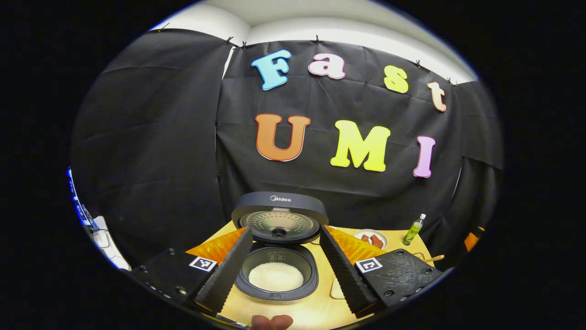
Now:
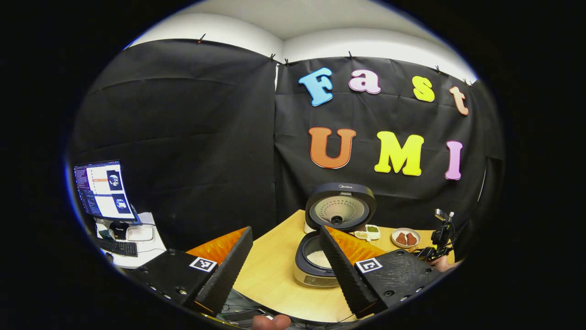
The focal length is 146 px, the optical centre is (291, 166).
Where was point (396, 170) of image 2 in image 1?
[356, 165]
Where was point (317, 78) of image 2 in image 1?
[273, 60]
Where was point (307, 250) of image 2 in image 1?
[246, 267]
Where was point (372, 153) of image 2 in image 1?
[329, 145]
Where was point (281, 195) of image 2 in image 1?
[226, 190]
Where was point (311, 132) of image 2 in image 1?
[259, 119]
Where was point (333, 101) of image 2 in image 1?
[288, 85]
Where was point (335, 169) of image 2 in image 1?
[284, 162]
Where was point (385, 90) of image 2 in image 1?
[350, 76]
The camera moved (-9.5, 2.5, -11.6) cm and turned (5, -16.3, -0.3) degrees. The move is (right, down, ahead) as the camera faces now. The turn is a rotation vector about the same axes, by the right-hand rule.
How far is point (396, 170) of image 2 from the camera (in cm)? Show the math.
Match in image 1: (356, 165)
Lens distortion: too large to triangulate
Estimated depth ≈ 73.9 cm
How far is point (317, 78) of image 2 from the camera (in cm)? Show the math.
Match in image 1: (273, 60)
Lens distortion: too large to triangulate
Estimated depth ≈ 90.2 cm
